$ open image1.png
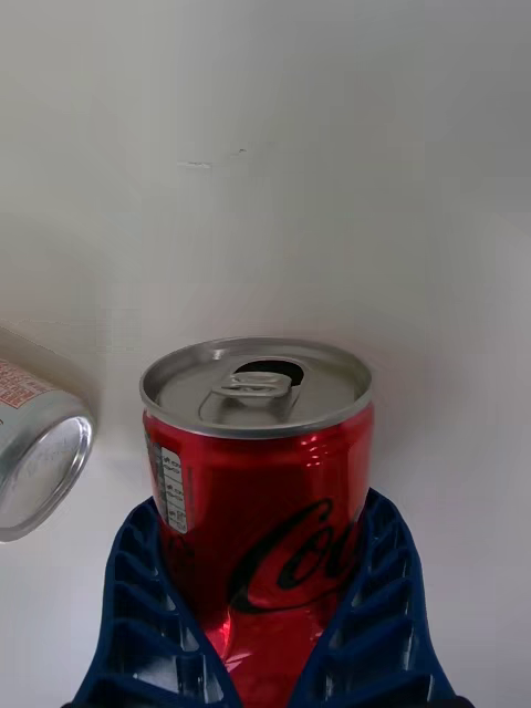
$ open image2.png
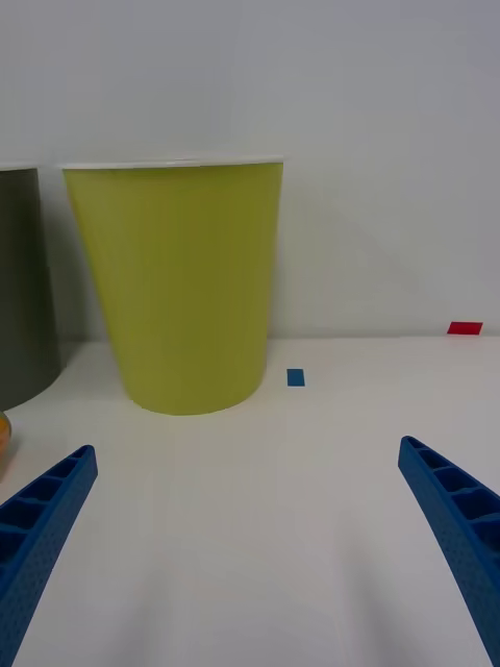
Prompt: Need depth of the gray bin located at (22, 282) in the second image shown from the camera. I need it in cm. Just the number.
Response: 39.3

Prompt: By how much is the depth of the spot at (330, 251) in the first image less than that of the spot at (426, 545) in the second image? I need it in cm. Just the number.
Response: 15.0

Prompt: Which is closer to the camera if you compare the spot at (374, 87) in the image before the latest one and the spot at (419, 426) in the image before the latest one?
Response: spot at (374, 87) in the image before the latest one

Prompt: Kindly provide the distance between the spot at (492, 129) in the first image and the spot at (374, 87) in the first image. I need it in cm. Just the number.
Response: 2.9

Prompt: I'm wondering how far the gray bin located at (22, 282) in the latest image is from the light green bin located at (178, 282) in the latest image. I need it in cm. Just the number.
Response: 17.3

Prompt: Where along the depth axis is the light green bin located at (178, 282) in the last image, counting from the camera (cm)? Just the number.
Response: 33.3

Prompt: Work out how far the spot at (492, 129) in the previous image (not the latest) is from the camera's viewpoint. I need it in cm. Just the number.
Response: 9.7

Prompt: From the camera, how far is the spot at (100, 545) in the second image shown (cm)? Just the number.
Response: 27.1

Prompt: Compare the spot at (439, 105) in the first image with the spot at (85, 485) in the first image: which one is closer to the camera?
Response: spot at (439, 105) in the first image

